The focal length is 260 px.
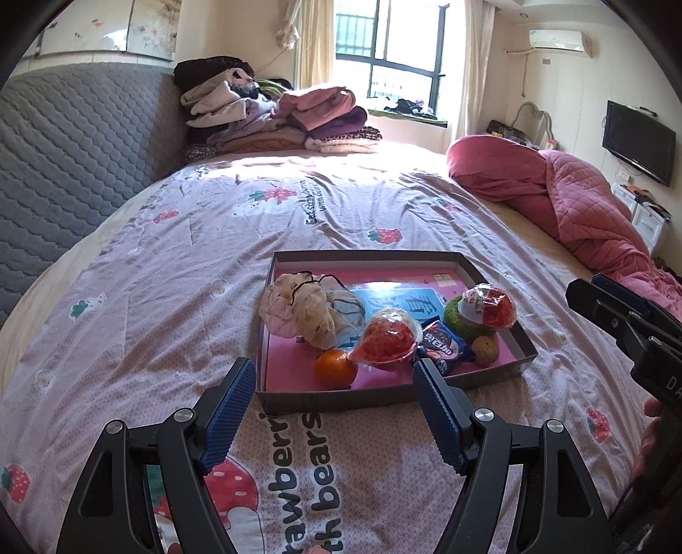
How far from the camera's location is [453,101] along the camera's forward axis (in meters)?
2.234

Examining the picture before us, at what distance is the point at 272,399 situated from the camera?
20.1cm

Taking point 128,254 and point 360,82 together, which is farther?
point 360,82

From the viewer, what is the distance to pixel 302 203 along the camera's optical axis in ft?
1.841

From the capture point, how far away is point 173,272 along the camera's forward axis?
1.158 ft

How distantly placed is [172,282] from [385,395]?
0.327 meters

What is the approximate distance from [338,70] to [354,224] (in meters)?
3.194

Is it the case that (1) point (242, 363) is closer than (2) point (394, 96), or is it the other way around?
(1) point (242, 363)

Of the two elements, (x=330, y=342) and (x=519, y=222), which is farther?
(x=519, y=222)

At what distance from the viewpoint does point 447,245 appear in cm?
48.0

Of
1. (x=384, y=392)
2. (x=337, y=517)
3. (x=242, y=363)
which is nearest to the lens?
(x=242, y=363)

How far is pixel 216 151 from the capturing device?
1.051 metres

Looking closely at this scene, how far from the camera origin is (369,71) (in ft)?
8.007

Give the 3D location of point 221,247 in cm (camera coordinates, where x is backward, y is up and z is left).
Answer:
(-41.4, 7.6, 19.7)

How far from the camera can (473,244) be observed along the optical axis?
48.8 centimetres

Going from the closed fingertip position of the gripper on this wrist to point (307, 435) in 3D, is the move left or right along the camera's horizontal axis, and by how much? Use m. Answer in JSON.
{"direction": "left", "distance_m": 0.025}

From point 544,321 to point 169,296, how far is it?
21.98 inches

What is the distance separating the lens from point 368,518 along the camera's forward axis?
146 mm

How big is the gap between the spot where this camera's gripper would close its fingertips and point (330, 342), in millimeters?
108

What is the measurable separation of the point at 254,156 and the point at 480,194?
92.5cm

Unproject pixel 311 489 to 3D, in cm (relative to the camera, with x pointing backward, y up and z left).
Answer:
(-16.1, -15.1, 2.0)

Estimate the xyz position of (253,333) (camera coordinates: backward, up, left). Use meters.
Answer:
(-0.287, -0.046, 0.095)

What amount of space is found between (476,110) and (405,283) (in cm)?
305.4

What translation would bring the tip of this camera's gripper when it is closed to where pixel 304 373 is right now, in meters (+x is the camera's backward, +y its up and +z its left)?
(-0.119, -0.044, 0.031)

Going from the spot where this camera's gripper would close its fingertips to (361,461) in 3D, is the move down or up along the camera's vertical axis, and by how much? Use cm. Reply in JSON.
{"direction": "down", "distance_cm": 10.2}

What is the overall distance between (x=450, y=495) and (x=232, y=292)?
1.103 ft

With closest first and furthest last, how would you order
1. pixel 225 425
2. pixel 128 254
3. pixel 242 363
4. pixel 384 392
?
pixel 225 425 < pixel 242 363 < pixel 384 392 < pixel 128 254
